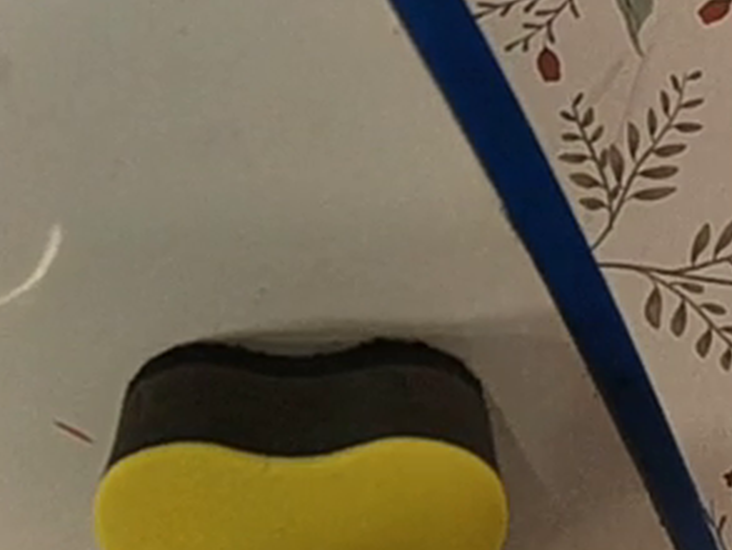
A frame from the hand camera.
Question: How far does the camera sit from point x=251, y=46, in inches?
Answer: Approx. 2.7 inches.

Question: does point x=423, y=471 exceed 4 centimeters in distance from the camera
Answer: Yes.

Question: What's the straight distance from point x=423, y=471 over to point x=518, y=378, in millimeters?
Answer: Approx. 21 millimeters.

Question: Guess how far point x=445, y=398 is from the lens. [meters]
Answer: Approx. 0.080 meters.

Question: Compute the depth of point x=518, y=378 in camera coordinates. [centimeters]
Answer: Approx. 9.1 centimeters.

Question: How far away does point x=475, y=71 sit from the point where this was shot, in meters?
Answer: Approx. 0.071 meters.

